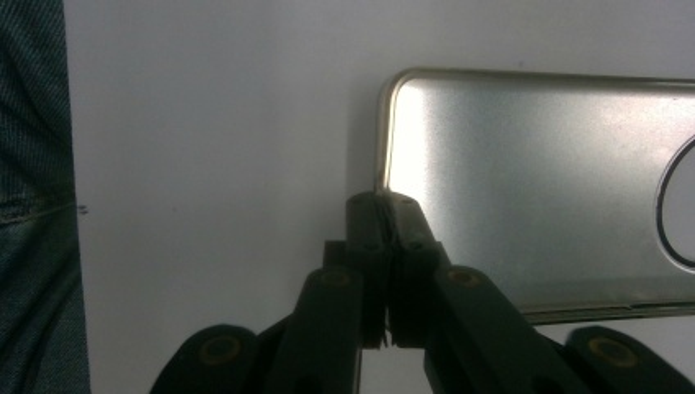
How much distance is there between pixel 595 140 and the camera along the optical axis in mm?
126

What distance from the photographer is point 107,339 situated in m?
0.123

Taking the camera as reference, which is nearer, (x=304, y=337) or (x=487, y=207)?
(x=304, y=337)

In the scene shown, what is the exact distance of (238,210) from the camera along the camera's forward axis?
120mm

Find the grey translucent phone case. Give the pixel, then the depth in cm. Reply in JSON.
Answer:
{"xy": [531, 189], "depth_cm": 10.6}

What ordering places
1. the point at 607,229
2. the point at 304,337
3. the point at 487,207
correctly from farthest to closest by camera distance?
the point at 607,229, the point at 487,207, the point at 304,337

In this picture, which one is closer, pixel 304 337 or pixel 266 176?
pixel 304 337

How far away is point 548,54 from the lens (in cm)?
12.1

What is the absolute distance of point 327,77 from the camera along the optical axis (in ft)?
0.379

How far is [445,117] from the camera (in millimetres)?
96

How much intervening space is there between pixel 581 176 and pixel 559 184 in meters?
0.026

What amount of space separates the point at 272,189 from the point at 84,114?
0.063 metres

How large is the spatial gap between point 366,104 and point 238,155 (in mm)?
45

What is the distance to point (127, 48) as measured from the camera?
109 millimetres

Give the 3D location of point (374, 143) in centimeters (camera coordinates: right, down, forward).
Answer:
(0.9, -1.7, 11.4)

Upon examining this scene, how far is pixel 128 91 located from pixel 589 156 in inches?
6.19

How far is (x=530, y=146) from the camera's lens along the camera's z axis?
0.102m

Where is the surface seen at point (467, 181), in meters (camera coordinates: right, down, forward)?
(0.035, -0.004, 0.102)
